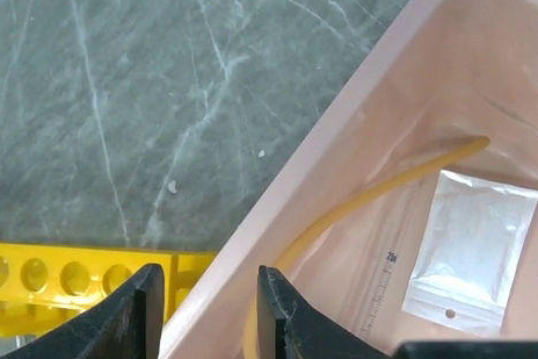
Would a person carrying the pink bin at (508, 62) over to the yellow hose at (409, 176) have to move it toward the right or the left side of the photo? left
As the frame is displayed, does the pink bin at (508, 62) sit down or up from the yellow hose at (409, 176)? up
